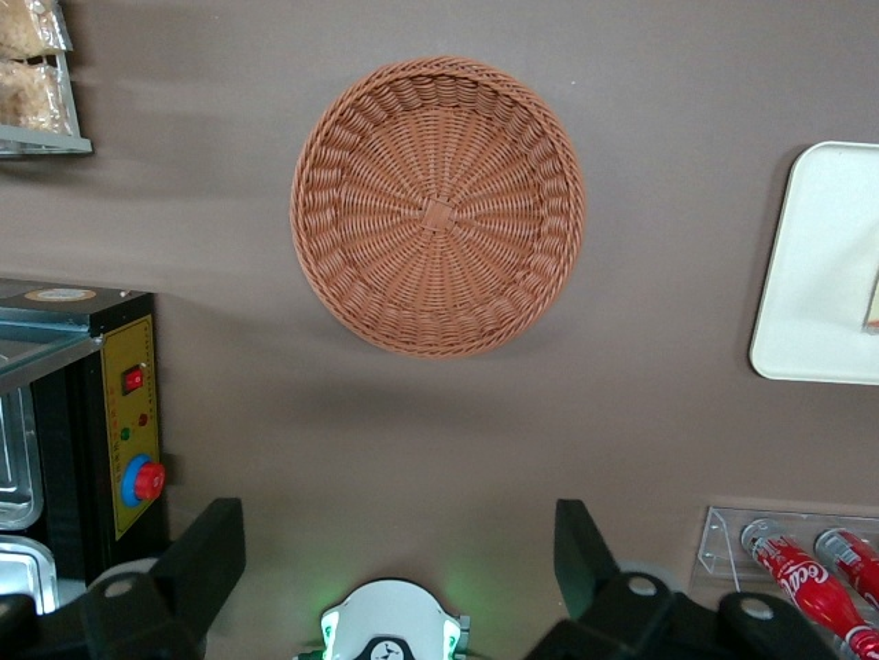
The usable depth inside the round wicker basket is 4.6 centimetres.
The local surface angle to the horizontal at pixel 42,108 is 14°.
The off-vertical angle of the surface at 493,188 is 88°.
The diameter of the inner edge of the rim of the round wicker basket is 27.5 centimetres.
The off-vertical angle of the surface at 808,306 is 89°.
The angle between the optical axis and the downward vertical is 15°.
